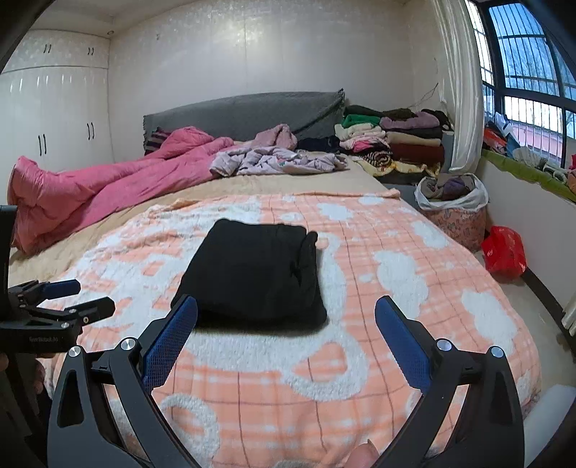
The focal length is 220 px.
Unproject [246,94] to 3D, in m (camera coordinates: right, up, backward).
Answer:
(-0.411, 1.482, -1.939)

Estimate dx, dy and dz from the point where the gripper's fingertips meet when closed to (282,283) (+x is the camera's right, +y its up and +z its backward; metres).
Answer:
(-0.006, -0.020, -0.133)

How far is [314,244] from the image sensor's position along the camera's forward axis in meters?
0.39

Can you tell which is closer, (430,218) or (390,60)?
(430,218)

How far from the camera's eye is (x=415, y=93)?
1777mm

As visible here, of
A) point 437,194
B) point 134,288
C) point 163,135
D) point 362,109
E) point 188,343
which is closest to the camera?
point 188,343

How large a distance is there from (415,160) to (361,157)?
0.47 meters

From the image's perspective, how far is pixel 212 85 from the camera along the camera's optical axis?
1873 millimetres

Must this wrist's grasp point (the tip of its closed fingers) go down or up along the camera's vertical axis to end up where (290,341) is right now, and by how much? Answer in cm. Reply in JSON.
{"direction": "down", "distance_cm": 9.2}

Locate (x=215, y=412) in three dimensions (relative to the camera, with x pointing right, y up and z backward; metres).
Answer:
(-0.075, -0.184, -0.169)

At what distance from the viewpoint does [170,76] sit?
5.819 feet

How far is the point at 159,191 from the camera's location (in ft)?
2.96

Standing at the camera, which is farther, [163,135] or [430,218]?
[163,135]

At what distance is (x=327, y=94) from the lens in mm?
1841

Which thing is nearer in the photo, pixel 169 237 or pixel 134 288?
pixel 134 288

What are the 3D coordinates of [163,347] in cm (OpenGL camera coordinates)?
(-4.8, -4.3, -6.9)

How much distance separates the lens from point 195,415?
0.529 ft

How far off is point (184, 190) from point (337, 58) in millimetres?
2116

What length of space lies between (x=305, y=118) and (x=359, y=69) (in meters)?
0.91

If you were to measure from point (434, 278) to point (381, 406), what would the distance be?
0.824 feet

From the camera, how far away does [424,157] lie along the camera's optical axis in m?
1.46

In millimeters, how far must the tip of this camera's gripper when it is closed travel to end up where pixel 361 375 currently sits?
156

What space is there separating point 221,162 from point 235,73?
1.56m

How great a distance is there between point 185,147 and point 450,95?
7.693 feet

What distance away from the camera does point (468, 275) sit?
315mm

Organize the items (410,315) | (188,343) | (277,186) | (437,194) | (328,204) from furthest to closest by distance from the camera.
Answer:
1. (437,194)
2. (277,186)
3. (328,204)
4. (410,315)
5. (188,343)

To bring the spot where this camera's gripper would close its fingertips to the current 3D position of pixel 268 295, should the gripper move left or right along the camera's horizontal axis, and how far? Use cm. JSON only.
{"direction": "left", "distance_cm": 2.3}
